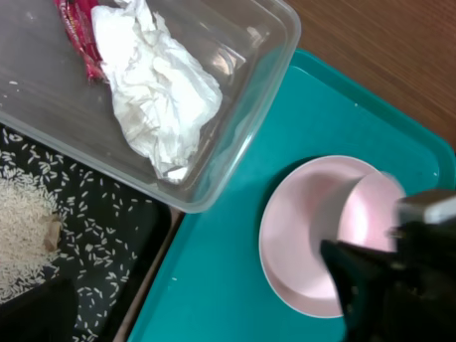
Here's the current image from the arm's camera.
The straight-line distance between the gripper tips and the red wrapper at (84,35) is 27.1 centimetres.
Aligning the fingers with the teal tray at (215,313), as seen in the wrist camera, takes a vertical move of 22.0 centimetres down.
From the hand's current position, the tissue at (166,92) is to the left.
Horizontally, the teal tray at (215,313) is offset from the gripper to the left.
The forward offset of the tissue at (166,92) from the gripper's fingertips along the tool axis is 23.5 centimetres.
